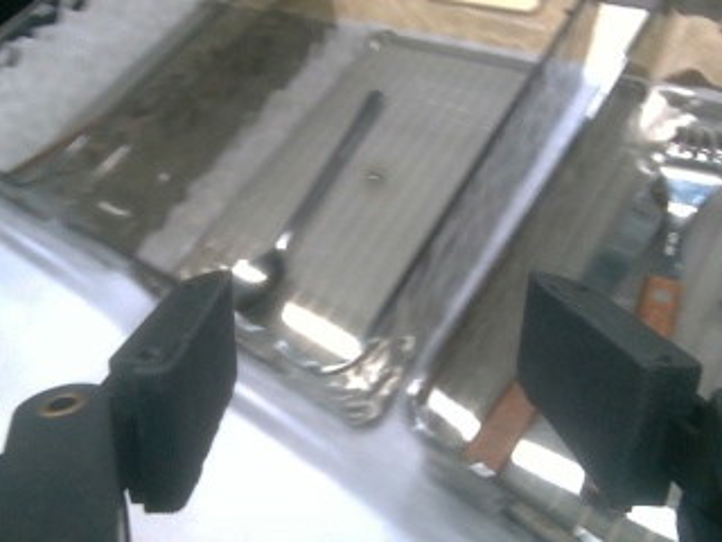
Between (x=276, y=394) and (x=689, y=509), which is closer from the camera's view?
(x=689, y=509)

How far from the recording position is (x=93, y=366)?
0.253m

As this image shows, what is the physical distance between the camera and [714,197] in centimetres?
24.9

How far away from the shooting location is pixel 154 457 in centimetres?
6.6

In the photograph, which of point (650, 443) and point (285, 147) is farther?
point (285, 147)

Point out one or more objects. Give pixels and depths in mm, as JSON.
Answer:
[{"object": "spoon", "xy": [326, 188], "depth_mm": 292}, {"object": "fork", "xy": [678, 170], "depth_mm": 260}]

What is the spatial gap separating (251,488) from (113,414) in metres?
0.164

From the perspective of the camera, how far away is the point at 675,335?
215 millimetres

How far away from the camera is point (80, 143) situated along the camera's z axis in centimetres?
35.3

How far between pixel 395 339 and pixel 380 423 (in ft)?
0.175

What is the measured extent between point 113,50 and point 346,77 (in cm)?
19.8

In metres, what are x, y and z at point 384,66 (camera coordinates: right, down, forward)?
(0.016, -0.143, 0.343)

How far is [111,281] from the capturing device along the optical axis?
0.283m

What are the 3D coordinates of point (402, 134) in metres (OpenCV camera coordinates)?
(0.025, -0.085, 0.306)

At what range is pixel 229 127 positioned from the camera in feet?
1.084

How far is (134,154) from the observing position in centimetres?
33.6

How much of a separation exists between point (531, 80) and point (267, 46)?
243mm

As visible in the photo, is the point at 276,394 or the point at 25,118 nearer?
the point at 276,394
